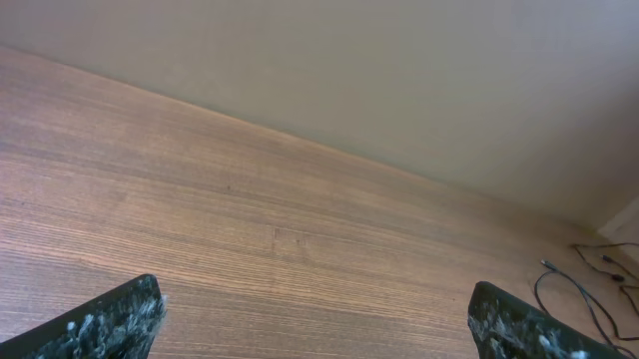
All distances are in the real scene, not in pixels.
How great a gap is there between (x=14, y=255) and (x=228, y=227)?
17.2cm

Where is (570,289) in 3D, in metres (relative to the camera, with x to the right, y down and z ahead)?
(0.429, 0.187, 0.548)

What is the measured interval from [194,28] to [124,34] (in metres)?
0.109

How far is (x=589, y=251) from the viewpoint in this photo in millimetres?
740

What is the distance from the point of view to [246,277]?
0.308 m

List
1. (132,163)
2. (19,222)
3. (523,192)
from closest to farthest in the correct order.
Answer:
(19,222), (132,163), (523,192)

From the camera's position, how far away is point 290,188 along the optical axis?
1.532ft

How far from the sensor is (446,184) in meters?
0.734

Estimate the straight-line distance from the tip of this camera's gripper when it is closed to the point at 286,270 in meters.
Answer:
0.249

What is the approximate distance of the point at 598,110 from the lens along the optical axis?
0.696 meters

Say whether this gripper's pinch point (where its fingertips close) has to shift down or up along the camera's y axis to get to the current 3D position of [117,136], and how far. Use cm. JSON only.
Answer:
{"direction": "up", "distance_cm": 9.1}

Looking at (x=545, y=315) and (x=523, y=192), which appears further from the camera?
(x=523, y=192)

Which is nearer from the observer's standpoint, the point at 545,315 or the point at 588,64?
the point at 545,315

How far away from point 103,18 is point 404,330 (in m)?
0.607

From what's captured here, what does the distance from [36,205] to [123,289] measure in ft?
0.942

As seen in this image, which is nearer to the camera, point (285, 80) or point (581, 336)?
point (581, 336)

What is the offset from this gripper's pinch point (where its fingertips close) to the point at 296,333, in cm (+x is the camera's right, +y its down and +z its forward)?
(-2.0, 9.9, 18.5)

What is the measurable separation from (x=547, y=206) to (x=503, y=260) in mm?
415

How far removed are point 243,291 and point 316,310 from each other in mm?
72

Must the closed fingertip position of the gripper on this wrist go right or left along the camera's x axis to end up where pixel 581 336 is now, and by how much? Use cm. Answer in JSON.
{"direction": "right", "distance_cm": 5.3}

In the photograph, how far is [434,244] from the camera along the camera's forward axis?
1.629 feet

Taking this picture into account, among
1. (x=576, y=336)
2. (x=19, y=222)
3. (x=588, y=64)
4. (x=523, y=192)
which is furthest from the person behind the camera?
(x=523, y=192)

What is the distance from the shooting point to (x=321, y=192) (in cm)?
49.3

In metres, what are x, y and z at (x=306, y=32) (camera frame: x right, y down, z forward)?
(-0.023, -0.250, 0.543)

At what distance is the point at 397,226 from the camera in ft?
1.637

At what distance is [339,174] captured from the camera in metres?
0.569

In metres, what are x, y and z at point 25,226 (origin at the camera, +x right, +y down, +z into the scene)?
(-0.242, 0.038, 0.264)
